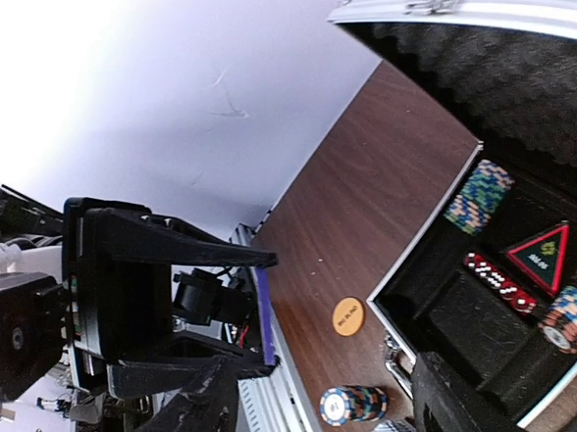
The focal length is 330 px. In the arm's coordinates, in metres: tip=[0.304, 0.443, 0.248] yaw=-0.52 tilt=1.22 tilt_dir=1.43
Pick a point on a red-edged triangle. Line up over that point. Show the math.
Red-edged triangle: at (540, 256)
Going straight down, the gripper lands at: (516, 373)
Offset right in the image ≈ 0.046 m
Offset up in the image ≈ 0.092 m
Image right, in the arm's axes = (cos(yaw), sin(yaw)) = (cos(-0.52), sin(-0.52)) = (0.868, -0.497)
Image up, in the arm's axes = (-sin(yaw), cos(yaw)) = (0.497, 0.868)
Move = offset right × image right + offset up × image up = 0.046 × (0.868, -0.497) + 0.092 × (0.497, 0.868) = (0.086, 0.057) m
Target = tip + move = (0.304, 0.443) + (0.086, 0.057) = (0.390, 0.500) m
Distance to move = √(0.086² + 0.057²) = 0.103 m
Lined up before the move (within 0.02 m)? 0.103 ≥ 0.02, so no
